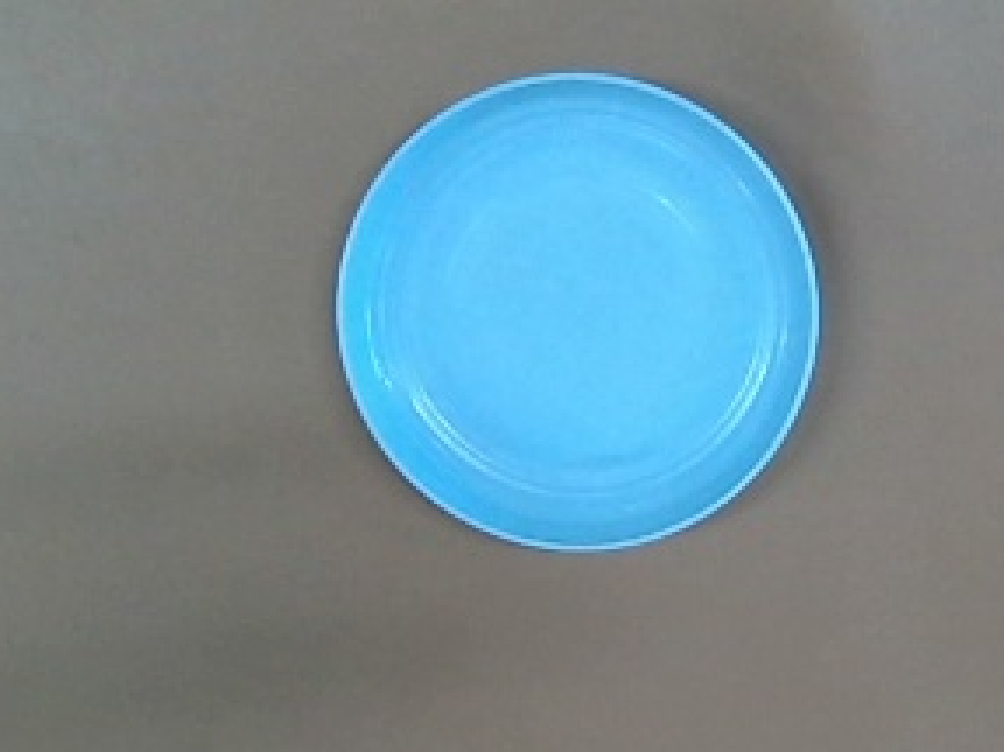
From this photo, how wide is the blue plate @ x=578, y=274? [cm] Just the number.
19.7

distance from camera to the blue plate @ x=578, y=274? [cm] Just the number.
57.5

